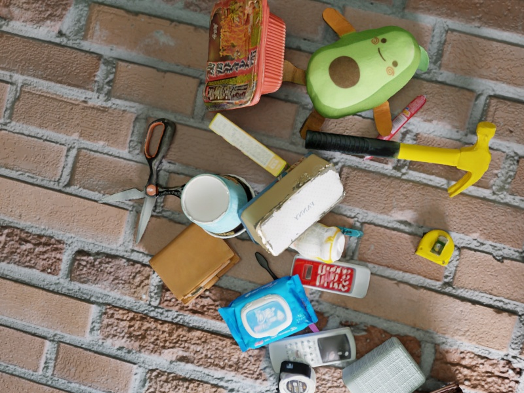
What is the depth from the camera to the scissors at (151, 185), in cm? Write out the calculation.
Edges: (166, 119), (135, 242)
Physical size across the line of sight ≈ 22.3 cm
Size in the image = √((166 - 135)² + (242 - 119)²) = 127 px
Focal length ≈ 600 px
Depth = focal length × physical size / size in the image = 600 × 22.3 / 127 = 105.4 cm
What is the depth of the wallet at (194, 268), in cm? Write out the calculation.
Edges: (168, 288), (223, 239)
Physical size across the line of sight ≈ 12.9 cm
Size in the image = √((223 - 168)² + (288 - 239)²) = 74 px
Depth = focal length × physical size / size in the image = 600 × 12.9 / 74 = 104.6 cm
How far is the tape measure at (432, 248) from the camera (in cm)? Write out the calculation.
Edges: (421, 239), (453, 253)
Physical size across the line of sight ≈ 5.9 cm
Size in the image = √((453 - 421)² + (253 - 239)²) = 35 px
Depth = focal length × physical size / size in the image = 600 × 5.9 / 35 = 101.1 cm
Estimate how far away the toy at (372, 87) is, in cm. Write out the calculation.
Edges: (283, 65), (428, 65)
Physical size across the line of sight ≈ 23.7 cm
Size in the image = 428 - 283 = 145 px
Depth = focal length × physical size / size in the image = 600 × 23.7 / 145 = 98.1 cm
